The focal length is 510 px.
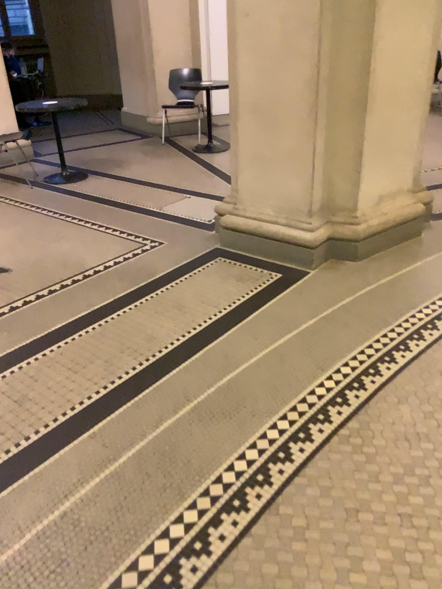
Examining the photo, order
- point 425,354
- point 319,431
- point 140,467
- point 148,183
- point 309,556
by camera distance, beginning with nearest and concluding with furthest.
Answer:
point 309,556 → point 140,467 → point 319,431 → point 425,354 → point 148,183

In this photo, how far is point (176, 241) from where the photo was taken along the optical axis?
3.51 meters

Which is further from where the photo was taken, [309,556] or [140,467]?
[140,467]

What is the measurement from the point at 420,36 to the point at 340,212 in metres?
1.08

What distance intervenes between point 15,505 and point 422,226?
9.90 ft

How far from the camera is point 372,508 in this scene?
5.08ft

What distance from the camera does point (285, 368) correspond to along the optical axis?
2.18m

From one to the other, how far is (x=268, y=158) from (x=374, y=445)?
1838 millimetres

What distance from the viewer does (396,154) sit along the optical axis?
3.14m

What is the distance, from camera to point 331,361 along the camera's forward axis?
2.21 metres

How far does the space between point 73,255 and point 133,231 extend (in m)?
0.52

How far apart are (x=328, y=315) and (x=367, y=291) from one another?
338mm

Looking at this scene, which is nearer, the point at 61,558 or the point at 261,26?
the point at 61,558

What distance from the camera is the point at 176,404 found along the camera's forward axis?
2000mm

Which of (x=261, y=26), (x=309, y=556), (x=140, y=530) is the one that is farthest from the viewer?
(x=261, y=26)

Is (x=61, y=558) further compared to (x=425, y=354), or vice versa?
(x=425, y=354)

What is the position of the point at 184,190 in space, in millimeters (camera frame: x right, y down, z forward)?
(-331, -933, 4553)

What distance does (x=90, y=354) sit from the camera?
2.34m

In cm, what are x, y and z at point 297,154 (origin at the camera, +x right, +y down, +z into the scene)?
(43, -79, 287)

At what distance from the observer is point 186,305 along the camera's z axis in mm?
2704

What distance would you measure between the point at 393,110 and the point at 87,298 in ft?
6.78

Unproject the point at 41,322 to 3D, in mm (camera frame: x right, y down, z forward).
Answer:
(-917, 145, 2612)

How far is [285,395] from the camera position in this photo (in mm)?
2025
